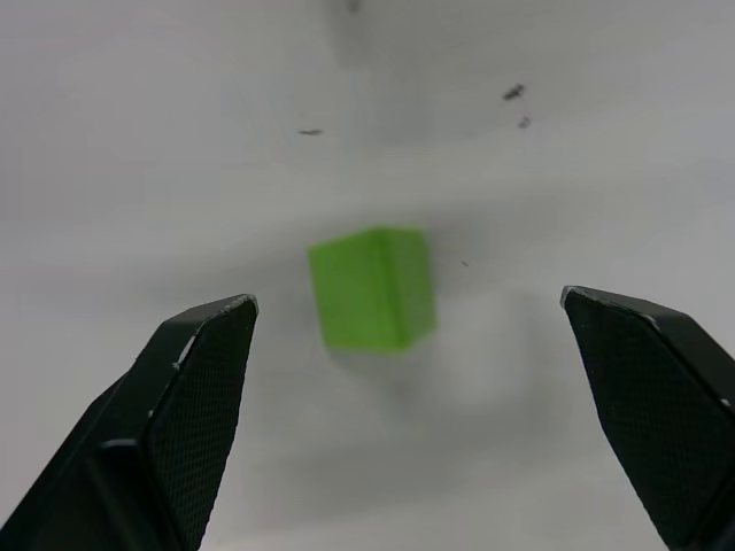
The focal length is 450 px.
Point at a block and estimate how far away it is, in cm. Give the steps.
Pixel: (373, 288)
Endpoints: (363, 230), (385, 352)
Size in pixels = sqrt((385 - 363)^2 + (352 - 230)^2) = 124 px
Physical size: about 3.4 cm
Depth = focal length * physical size / size in pixels = 450 * 3.4 / 124 = 12.3 cm
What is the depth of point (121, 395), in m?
0.061
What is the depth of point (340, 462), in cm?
11.4
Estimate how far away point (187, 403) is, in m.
0.065
